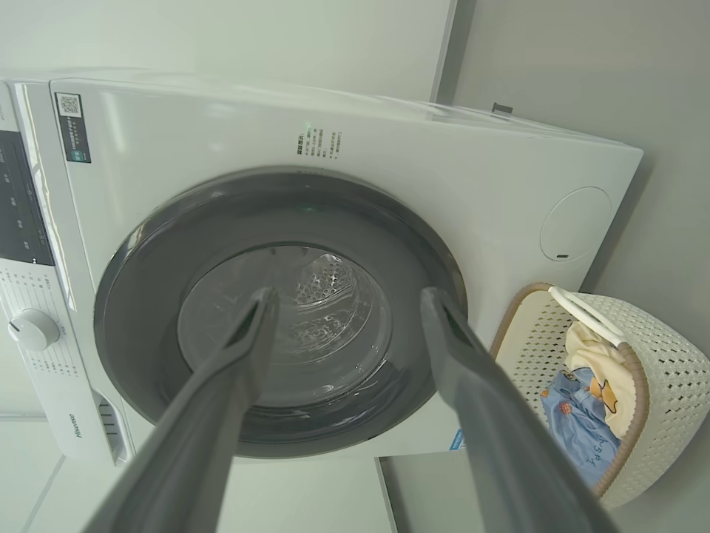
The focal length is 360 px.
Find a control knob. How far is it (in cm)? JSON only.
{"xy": [34, 329], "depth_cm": 43.8}
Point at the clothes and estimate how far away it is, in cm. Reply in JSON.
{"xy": [584, 400], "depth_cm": 45.4}
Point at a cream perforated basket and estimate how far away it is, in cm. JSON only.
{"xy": [669, 363], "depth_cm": 34.2}
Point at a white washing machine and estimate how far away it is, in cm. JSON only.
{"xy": [455, 186], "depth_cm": 42.4}
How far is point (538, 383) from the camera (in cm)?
57.6
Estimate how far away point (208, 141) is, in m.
0.368
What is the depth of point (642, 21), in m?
0.461
